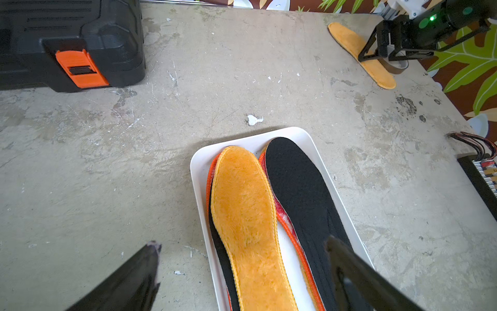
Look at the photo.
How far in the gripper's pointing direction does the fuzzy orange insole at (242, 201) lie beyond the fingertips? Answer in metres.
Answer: Roughly 0.108m.
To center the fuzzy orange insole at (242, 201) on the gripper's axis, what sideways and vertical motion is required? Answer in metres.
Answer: Left: 0.006m and down: 0.063m.
